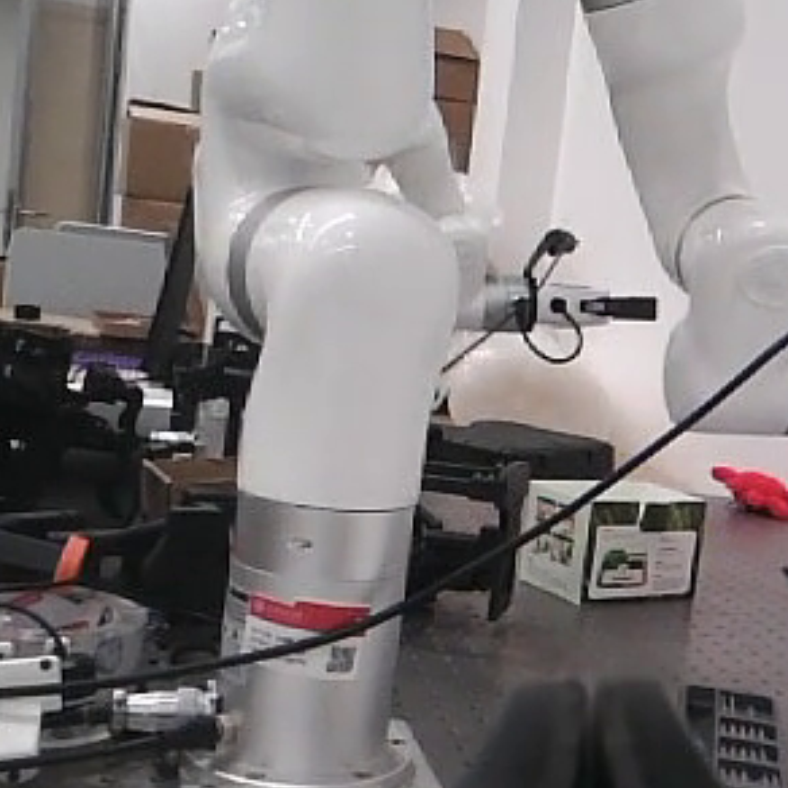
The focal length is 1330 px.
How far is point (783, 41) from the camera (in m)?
2.027
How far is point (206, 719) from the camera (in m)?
0.691
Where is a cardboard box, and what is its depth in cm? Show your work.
Position in the image: (163, 133)
Edge pixels: (153, 197), (166, 106)
Apparent size = sqrt((166 - 153)^2 + (197 - 106)^2) = 92 px
True size: about 29.5 cm
Depth = focal length * true size / apparent size = 1330 * 29.5 / 92 = 426.5 cm
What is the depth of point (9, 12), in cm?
511.0
